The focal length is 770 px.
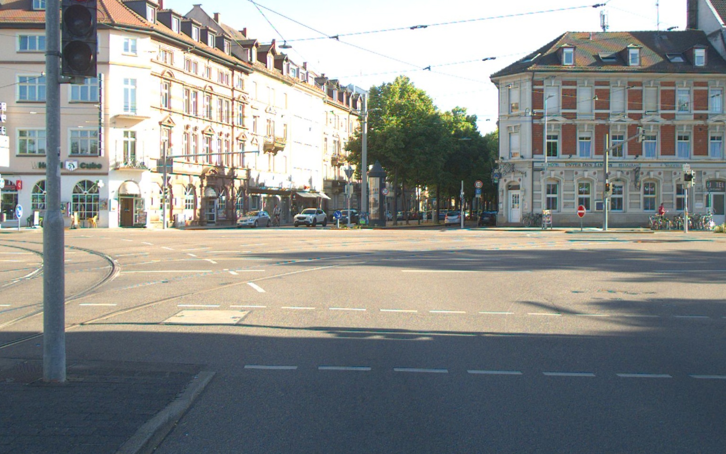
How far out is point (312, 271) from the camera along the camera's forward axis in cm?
1634

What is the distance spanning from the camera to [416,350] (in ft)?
26.3

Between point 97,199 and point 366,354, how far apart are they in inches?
2231

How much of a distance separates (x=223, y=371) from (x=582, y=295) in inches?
299

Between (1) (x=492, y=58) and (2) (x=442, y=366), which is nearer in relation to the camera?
(2) (x=442, y=366)

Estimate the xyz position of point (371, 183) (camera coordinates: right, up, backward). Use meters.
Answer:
(0.71, 3.56, -65.34)

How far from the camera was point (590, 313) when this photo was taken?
10873 mm

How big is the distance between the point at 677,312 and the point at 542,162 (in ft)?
156

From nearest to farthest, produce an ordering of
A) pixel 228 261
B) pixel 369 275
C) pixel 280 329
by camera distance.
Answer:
pixel 280 329 < pixel 369 275 < pixel 228 261

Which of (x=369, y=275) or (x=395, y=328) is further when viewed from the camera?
(x=369, y=275)

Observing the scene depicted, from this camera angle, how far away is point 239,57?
251 feet

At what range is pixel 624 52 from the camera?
2284 inches

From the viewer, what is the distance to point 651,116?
5729cm

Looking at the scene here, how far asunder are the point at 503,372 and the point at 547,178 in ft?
172

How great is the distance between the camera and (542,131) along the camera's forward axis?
57560mm

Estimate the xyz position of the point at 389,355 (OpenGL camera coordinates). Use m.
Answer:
(0.26, -1.21, -7.67)

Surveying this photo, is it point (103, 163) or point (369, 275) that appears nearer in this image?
point (369, 275)

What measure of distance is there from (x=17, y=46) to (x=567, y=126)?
41.5 meters

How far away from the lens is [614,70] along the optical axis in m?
56.9

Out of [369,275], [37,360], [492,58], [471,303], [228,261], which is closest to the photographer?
[37,360]

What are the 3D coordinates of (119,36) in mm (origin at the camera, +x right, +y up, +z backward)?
(-18235, 13580, -57154)

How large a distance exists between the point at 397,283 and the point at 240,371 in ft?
24.3

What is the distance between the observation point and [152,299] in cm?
1154
